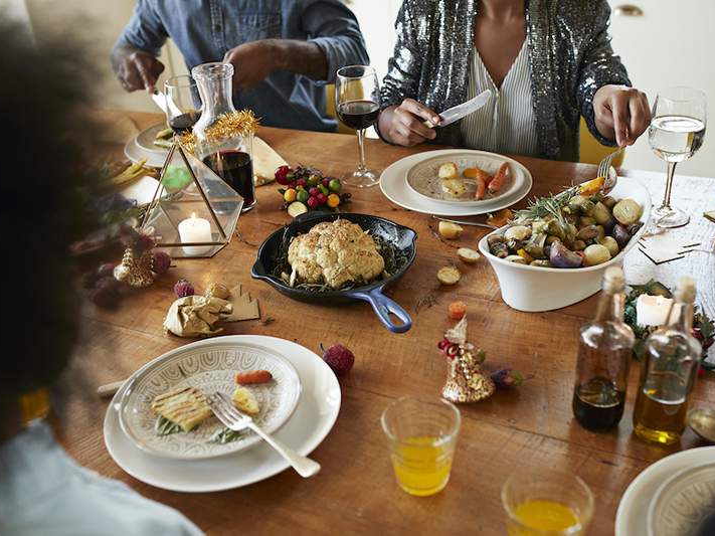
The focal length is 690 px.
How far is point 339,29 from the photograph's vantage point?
2.40m

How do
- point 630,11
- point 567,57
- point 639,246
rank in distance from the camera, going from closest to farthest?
point 639,246
point 567,57
point 630,11

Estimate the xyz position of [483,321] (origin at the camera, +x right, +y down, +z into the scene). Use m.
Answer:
(0.21, 0.09, 1.17)

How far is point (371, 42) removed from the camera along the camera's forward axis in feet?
12.8

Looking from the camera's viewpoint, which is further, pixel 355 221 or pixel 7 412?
pixel 355 221

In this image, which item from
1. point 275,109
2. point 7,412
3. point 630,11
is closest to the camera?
point 7,412

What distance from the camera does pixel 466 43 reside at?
201cm

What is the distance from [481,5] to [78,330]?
1707 millimetres

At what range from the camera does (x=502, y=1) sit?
1972mm

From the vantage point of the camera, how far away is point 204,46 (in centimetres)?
252

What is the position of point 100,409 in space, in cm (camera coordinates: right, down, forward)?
(-38, 21, 101)

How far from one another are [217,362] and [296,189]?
64cm

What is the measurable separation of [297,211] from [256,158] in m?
0.34

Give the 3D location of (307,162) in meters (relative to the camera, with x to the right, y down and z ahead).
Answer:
(-0.13, -0.28, 1.86)

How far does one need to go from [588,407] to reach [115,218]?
2.08 feet

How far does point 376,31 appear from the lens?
3.84 meters

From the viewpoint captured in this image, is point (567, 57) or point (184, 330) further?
point (567, 57)

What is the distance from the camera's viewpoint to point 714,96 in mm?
3278

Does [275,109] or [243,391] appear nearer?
[243,391]

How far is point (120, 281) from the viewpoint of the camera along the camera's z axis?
4.24 ft

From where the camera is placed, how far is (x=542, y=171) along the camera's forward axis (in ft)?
5.58

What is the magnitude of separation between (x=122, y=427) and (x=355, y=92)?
101cm

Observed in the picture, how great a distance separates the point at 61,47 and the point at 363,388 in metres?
0.63
